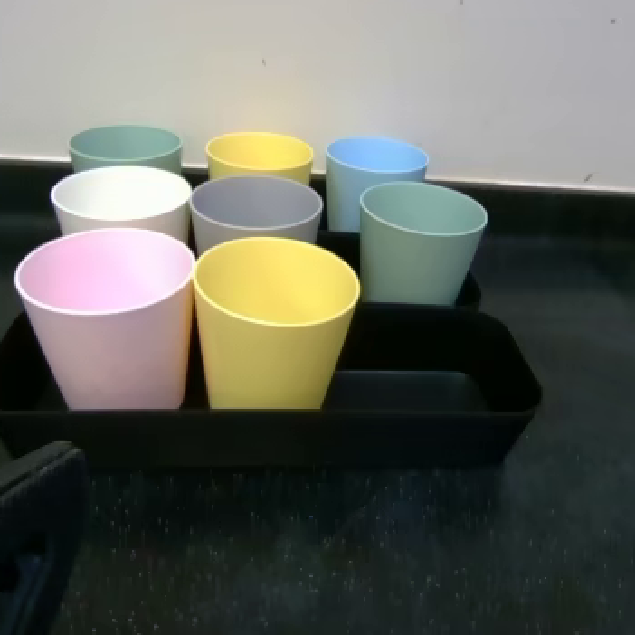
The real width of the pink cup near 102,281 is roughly 0.067m.
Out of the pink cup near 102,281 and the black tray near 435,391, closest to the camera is the pink cup.
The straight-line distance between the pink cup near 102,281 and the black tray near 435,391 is 0.196m.
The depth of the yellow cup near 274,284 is 0.314m.
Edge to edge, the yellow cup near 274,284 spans 0.065m.
